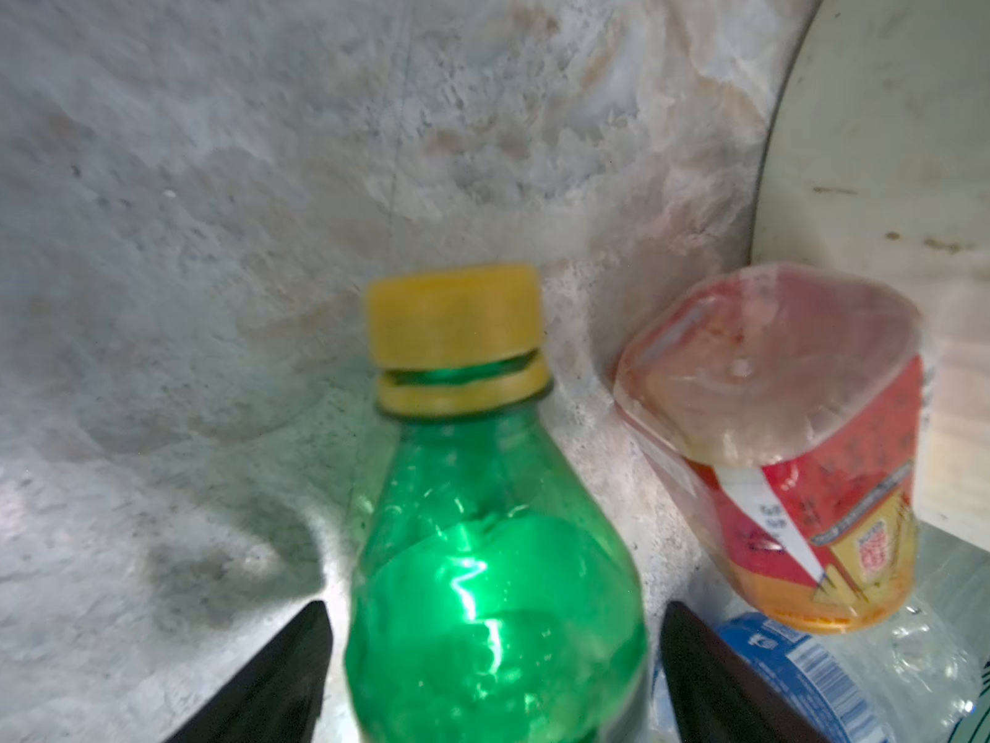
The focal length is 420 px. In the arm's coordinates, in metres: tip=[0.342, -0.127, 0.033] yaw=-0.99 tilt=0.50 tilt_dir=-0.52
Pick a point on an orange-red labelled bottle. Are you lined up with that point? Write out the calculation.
Orange-red labelled bottle: pixel (812, 490)
Where the gripper would land: (449, 552)
Gap right in the picture ≈ 0.057 m
Gap up in the picture ≈ 0.032 m
Picture right, in the arm's axes = (cos(yaw), sin(yaw)) = (cos(-0.99), sin(-0.99)) = (0.549, -0.836)
Picture up, in the arm's axes = (-sin(yaw), cos(yaw)) = (0.836, 0.549)
Move = gap right × picture right + gap up × picture up = 0.057 × (0.549, -0.836) + 0.032 × (0.836, 0.549) = (0.058, -0.030) m
Target = tip + move = (0.342, -0.127) + (0.058, -0.030) = (0.400, -0.157) m
Length of the move = √(0.058² + (-0.030)²) = 0.065 m
Lined up (within 0.02 m)? 0.065 ≥ 0.02, so no
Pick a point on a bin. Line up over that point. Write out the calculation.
Bin: pixel (938, 162)
Where the gripper would land: (449, 552)
Gap right in the picture ≈ 0.107 m
Gap up in the picture ≈ 0.095 m
Picture right, in the arm's axes = (cos(yaw), sin(yaw)) = (cos(-0.99), sin(-0.99)) = (0.549, -0.836)
Picture up, in the arm's axes = (-sin(yaw), cos(yaw)) = (0.836, 0.549)
Move = gap right × picture right + gap up × picture up = 0.107 × (0.549, -0.836) + 0.095 × (0.836, 0.549) = (0.138, -0.037) m
Target = tip + move = (0.342, -0.127) + (0.138, -0.037) = (0.480, -0.164) m
Length of the move = √(0.138² + (-0.037)²) = 0.143 m
Already lined up (within 0.02 m)? 0.143 ≥ 0.02, so no
